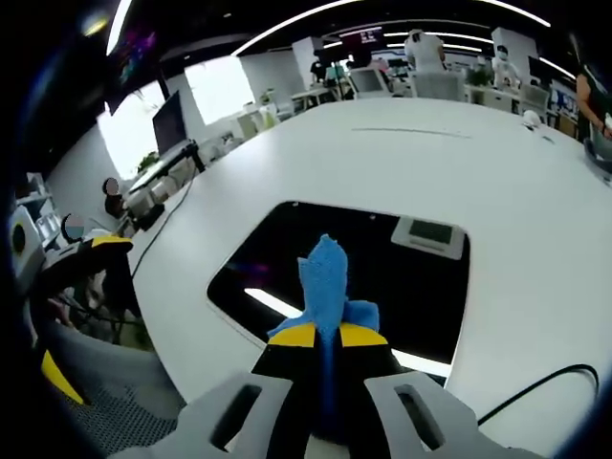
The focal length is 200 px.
The scene depth at pixel (425, 251) is 6.0 inches.
Pixel (164, 249) has a depth from the camera of 11.5 inches.
The scene depth at pixel (191, 336) is 6.0 inches.
In camera coordinates, pixel (219, 82) has a depth of 135.0 inches.
Pixel (281, 336) sits 3.5 inches from the camera.
Seen from the camera, pixel (189, 100) lies at a depth of 123.6 inches.
